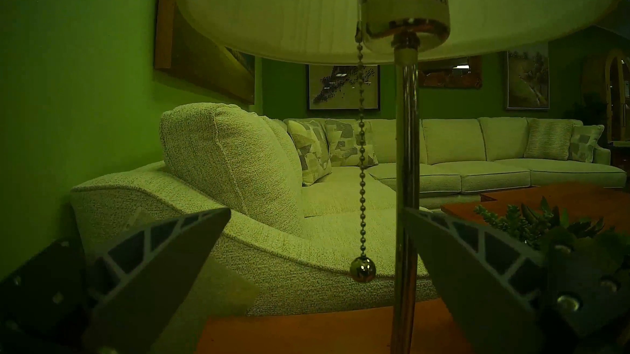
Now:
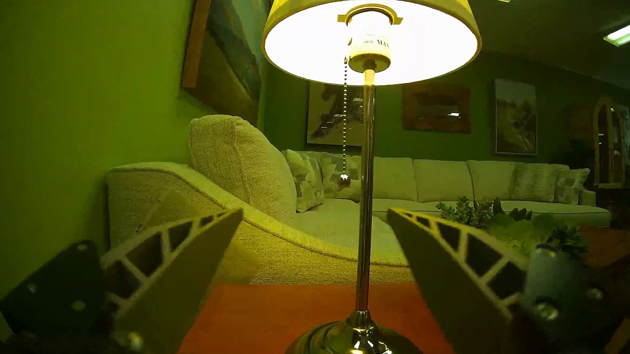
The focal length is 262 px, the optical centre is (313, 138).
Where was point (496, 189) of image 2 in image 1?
[508, 147]
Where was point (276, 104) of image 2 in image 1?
[274, 69]
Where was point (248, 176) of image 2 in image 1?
[237, 177]
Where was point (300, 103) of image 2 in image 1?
[299, 66]
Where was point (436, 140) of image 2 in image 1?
[446, 97]
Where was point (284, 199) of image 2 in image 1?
[284, 196]
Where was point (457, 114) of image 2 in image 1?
[466, 67]
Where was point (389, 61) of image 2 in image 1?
[445, 31]
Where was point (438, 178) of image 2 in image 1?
[448, 138]
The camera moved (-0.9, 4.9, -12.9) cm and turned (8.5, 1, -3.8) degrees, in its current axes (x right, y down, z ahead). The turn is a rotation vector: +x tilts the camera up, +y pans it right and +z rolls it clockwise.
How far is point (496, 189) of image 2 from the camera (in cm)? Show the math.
Same point in image 1: (508, 147)
Lens distortion: too large to triangulate
Depth ≈ 266.8 cm
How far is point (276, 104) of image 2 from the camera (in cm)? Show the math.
Same point in image 1: (274, 69)
Lens distortion: small
Without the rotation = (274, 69) rotated by (-8.5, -1, 3.8) degrees = (274, 107)
Disparity in y = 107 - 104 = 3 px, too small to triangulate
Depth ≈ 291.7 cm
